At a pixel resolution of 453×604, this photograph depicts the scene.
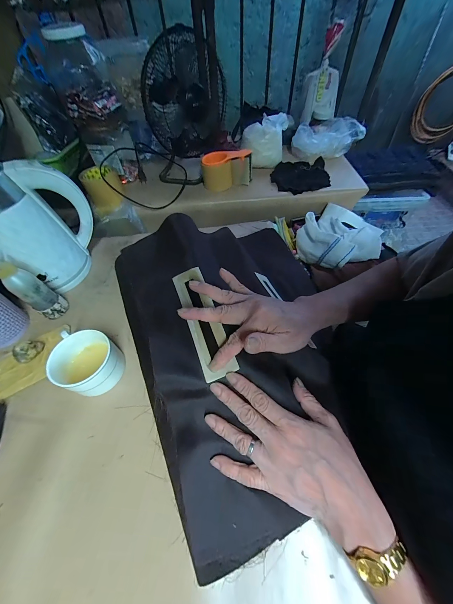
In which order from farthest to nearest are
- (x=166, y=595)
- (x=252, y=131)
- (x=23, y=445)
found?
(x=252, y=131) → (x=23, y=445) → (x=166, y=595)

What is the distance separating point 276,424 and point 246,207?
65.3 cm

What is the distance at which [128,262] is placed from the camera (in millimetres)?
431

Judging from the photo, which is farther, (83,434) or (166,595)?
(83,434)

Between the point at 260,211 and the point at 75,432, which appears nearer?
the point at 75,432

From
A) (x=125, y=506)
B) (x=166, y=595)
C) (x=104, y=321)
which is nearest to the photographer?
(x=166, y=595)

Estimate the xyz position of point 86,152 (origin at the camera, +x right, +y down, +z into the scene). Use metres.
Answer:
(-0.427, -0.457, 0.708)

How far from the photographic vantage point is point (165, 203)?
735mm

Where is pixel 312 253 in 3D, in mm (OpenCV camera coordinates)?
(213, -120, 558)

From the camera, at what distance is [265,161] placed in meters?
0.776

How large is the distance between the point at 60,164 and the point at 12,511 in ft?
2.429

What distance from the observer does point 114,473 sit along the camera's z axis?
0.993 ft

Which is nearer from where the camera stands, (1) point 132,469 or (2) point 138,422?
(1) point 132,469

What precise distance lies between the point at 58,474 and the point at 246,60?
2.646 m

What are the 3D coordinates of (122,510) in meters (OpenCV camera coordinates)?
(-0.127, 0.255, 0.281)

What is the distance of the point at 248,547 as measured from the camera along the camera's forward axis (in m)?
0.210

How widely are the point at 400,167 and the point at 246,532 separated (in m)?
1.216

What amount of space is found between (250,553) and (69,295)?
50.6 centimetres

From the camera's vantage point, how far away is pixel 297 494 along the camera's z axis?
21.1 cm

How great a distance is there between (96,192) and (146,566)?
0.804m

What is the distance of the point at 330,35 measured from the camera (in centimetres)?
80.1

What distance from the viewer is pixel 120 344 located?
0.407 metres

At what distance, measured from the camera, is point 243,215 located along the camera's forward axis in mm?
754
